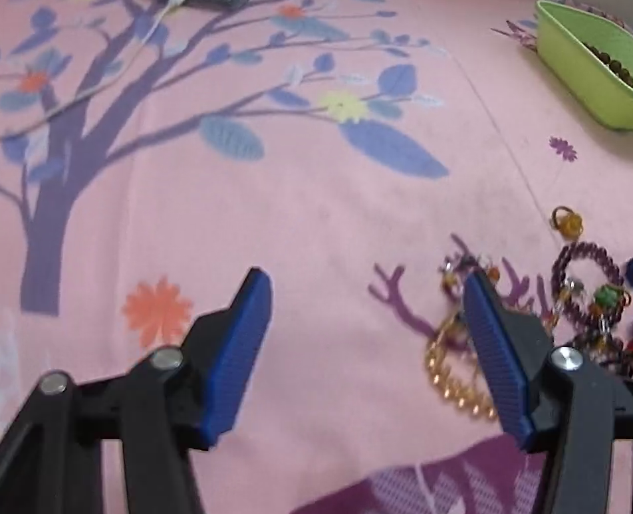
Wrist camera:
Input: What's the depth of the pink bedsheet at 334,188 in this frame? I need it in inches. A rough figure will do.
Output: The distance from the camera to the pink bedsheet at 334,188 is 9 in.
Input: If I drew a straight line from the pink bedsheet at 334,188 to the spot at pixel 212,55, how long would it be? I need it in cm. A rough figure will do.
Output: The direct distance between the pink bedsheet at 334,188 and the spot at pixel 212,55 works out to 15 cm.
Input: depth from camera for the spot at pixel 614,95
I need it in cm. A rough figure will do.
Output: The camera sees the spot at pixel 614,95 at a depth of 26 cm.
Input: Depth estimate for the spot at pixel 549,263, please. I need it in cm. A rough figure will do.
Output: In camera coordinates, the spot at pixel 549,263 has a depth of 22 cm.
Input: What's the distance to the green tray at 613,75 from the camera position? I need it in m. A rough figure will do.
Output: The distance between the lens and the green tray at 613,75 is 0.25 m.
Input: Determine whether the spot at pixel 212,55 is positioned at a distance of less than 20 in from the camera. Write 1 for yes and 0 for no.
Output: 1
